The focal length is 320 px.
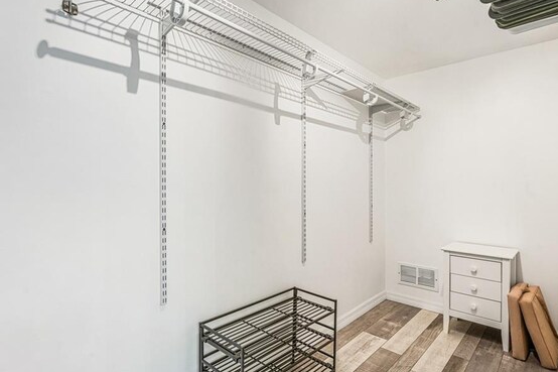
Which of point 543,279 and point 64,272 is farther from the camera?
point 543,279

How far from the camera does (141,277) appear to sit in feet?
4.85

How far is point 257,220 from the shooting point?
205cm

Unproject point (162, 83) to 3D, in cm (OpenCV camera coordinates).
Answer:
(-57, -50, 155)

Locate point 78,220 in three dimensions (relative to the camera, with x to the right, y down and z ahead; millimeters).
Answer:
(-814, 138, 1292)

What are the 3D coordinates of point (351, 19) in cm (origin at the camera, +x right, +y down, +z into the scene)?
(51, -118, 224)

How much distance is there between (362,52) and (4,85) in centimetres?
254

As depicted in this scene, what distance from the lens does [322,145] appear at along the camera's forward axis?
8.50 ft

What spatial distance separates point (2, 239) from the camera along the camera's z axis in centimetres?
112

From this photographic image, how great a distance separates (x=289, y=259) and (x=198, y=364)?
879 mm

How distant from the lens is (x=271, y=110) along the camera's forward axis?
2138 millimetres

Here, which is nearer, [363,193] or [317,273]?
[317,273]

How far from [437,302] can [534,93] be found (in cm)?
209

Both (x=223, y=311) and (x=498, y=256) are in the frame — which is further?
(x=498, y=256)

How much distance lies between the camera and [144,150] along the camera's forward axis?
4.87ft

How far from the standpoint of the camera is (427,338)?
2.60m

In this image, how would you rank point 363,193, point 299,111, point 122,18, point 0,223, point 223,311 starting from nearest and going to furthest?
point 0,223 → point 122,18 → point 223,311 → point 299,111 → point 363,193

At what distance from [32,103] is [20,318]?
787mm

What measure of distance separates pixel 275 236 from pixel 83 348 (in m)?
1.20

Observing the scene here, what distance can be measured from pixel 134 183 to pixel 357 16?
72.3 inches

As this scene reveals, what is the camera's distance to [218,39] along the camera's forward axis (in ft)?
5.88

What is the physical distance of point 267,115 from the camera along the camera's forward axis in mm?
2107

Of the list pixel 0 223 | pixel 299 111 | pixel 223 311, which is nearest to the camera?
pixel 0 223
